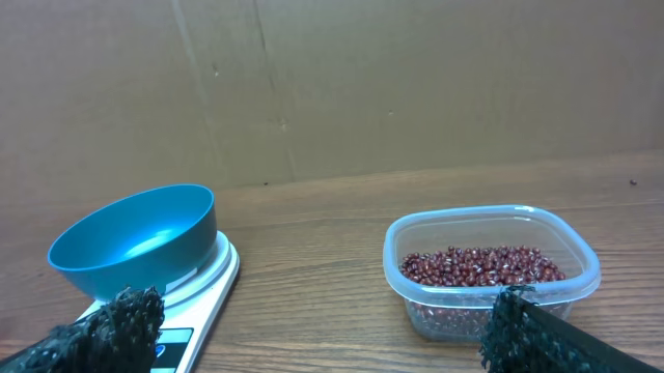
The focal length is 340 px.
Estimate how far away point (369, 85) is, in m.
0.557
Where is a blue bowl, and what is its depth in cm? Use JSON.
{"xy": [146, 223], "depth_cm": 43.5}
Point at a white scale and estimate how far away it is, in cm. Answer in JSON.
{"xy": [197, 293], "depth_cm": 35.6}
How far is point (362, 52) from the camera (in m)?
0.535
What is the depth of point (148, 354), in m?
0.089
